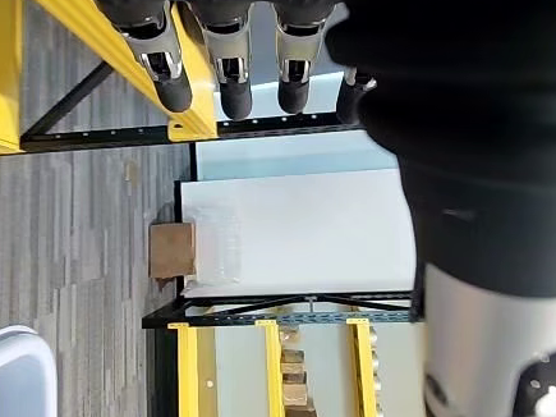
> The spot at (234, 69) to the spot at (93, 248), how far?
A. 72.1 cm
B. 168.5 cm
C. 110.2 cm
C
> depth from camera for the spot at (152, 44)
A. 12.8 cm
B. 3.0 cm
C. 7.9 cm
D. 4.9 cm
A
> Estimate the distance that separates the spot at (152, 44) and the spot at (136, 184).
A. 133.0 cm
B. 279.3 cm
A
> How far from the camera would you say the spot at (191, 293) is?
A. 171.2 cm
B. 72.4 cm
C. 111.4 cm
A
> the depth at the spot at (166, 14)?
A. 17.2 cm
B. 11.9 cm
B
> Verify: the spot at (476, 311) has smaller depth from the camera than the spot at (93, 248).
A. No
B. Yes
B
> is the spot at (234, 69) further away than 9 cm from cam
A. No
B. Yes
B
